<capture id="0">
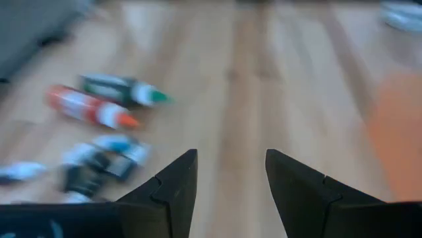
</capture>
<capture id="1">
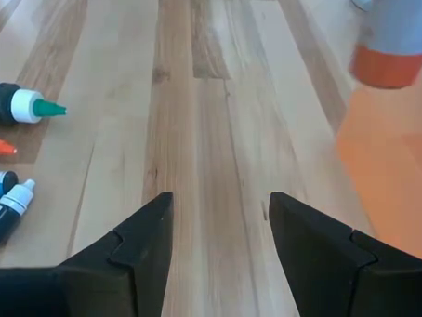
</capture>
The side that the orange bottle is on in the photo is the right.
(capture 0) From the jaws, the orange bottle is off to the left as seen in the photo.
